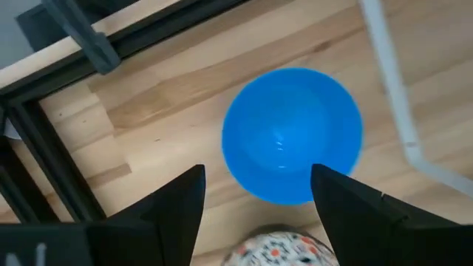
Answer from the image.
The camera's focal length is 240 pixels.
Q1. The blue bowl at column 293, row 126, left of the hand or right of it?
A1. Right.

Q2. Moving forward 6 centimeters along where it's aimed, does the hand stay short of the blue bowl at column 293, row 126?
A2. Yes.

